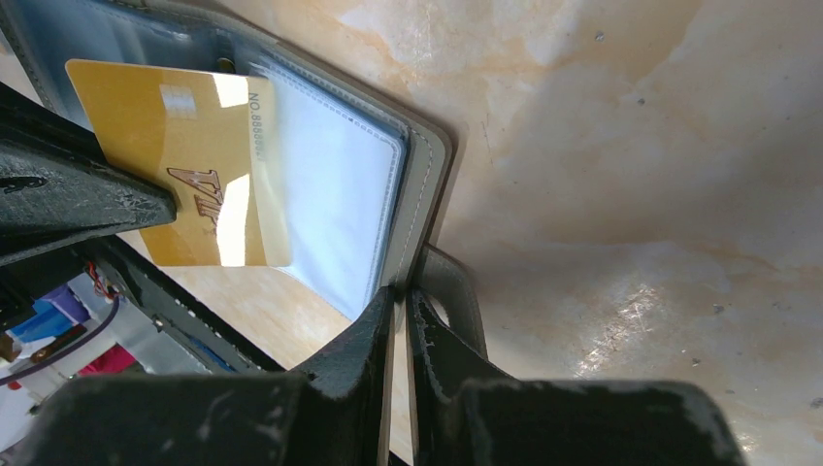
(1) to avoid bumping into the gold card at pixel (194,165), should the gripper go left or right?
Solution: right
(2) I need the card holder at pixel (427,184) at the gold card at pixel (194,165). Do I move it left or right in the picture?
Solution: left
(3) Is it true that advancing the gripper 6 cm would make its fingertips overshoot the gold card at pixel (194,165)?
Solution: yes
